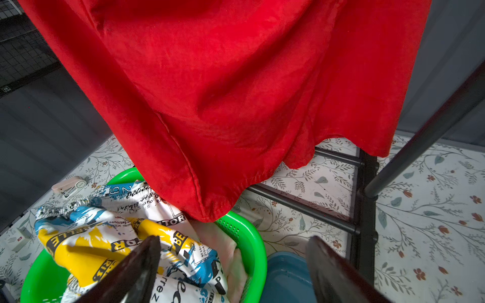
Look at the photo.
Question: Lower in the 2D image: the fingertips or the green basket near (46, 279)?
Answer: The green basket near (46, 279).

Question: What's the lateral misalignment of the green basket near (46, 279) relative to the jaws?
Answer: Left by 13.1 in.

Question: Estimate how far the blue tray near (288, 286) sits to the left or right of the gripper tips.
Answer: Right by 3.7 in.

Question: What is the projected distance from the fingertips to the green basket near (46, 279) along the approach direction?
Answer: 4.1 in.

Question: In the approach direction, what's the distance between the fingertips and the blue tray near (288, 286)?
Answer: 4.2 in.

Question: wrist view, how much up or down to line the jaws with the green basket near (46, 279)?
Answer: Down by 9.3 in.

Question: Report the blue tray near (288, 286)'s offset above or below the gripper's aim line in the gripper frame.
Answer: Down by 10.0 in.

